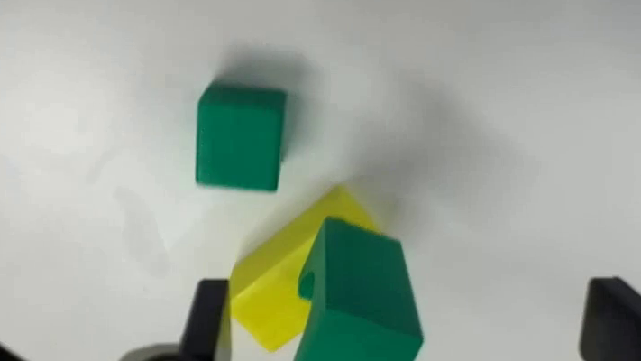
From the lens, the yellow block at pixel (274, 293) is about 25cm away.
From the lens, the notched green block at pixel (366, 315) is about 18cm away.
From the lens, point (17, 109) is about 25cm away.
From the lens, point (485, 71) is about 24cm away.
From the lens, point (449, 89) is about 25cm away.
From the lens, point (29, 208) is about 26cm away.
